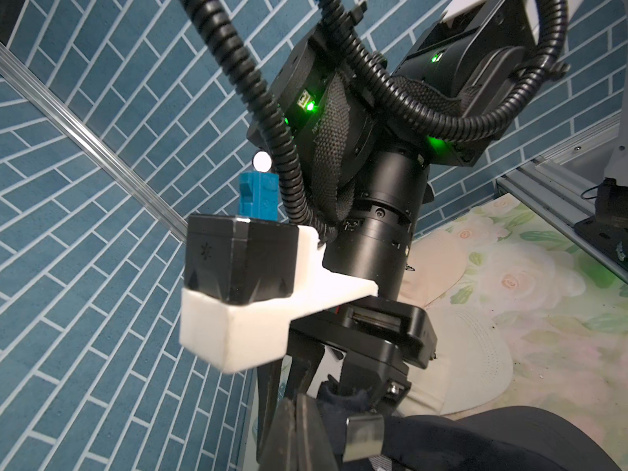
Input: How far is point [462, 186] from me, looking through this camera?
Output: Around 68.2cm.
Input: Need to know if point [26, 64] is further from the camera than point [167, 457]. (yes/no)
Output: Yes.
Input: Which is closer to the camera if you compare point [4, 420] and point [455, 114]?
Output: Point [455, 114].
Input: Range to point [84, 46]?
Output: Around 51.0cm.
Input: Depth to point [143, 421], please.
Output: Around 43.9cm.
